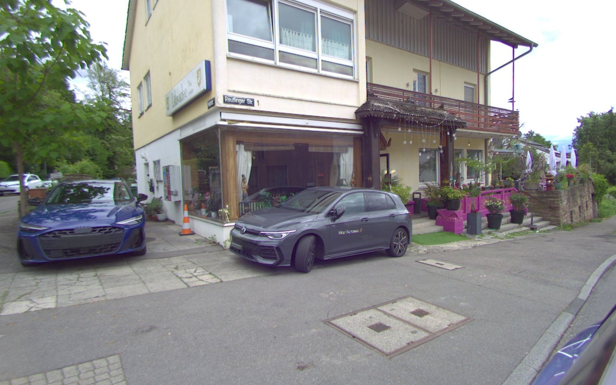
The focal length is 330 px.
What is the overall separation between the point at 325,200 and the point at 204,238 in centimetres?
304

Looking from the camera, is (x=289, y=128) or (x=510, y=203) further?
(x=510, y=203)

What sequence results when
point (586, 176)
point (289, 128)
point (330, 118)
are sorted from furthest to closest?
point (586, 176) > point (330, 118) > point (289, 128)

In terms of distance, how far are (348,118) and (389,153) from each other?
9.32 ft

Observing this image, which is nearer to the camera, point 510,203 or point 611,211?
point 510,203

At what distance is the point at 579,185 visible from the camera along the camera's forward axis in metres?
17.8

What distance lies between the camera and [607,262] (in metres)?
7.27

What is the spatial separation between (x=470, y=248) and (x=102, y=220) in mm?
8330

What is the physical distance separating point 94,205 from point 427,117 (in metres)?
9.04

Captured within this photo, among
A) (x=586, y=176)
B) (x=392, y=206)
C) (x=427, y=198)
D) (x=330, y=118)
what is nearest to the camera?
(x=392, y=206)

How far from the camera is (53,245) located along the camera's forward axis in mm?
5027

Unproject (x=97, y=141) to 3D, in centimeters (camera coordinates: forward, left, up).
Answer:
(4319, 2787, 652)

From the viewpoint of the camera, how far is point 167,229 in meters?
9.36

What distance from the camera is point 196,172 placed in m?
11.5

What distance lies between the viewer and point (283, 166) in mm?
12682

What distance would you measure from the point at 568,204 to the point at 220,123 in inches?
640

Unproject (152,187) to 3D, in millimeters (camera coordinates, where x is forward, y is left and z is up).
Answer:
(12753, 6057, 187)

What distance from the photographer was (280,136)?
8.20 meters

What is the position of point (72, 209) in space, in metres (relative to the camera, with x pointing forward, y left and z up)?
(5.46, 3.94, -0.28)

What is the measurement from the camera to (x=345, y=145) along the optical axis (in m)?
9.48

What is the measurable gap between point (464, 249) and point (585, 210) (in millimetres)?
15976

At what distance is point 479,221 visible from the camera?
11415 millimetres

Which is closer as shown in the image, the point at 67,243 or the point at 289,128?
the point at 67,243
